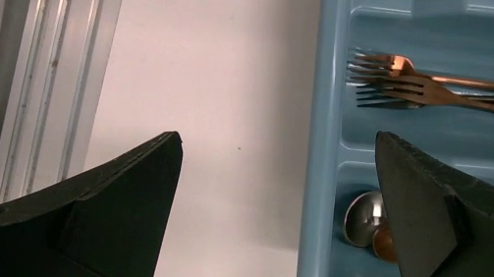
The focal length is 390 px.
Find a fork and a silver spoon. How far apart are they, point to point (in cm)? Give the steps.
Fork: pixel (417, 89), depth: about 33.1 cm
Silver spoon: pixel (364, 215), depth: about 32.4 cm
Difference across the image: about 11.6 cm
Depth difference = 33.1 - 32.4 = 0.7 cm
Distance = sqrt(difference across the image^2 + depth difference^2) = sqrt(11.6^2 + 0.7^2) = 11.6 cm
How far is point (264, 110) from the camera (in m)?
0.351
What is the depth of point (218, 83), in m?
0.351
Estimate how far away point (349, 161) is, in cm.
30.1
